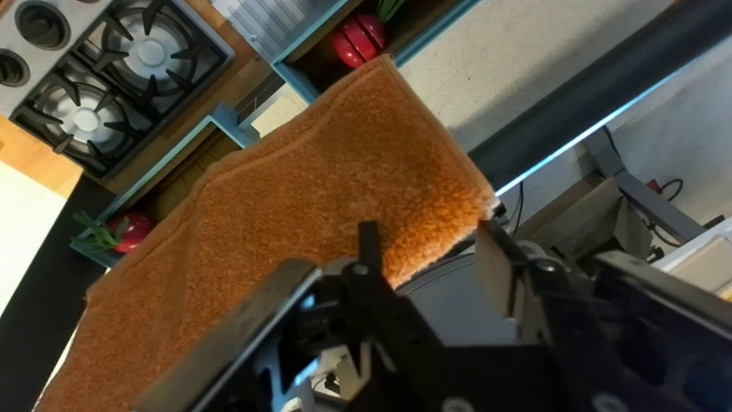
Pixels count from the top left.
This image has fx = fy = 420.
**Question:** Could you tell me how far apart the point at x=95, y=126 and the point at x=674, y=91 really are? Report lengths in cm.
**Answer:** 172.8

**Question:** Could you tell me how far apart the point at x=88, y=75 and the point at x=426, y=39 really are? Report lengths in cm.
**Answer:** 43.7

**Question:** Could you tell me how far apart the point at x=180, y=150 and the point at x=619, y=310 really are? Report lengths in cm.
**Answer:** 48.5

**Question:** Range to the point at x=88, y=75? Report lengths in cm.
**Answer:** 54.7

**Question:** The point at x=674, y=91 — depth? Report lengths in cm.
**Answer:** 146.7

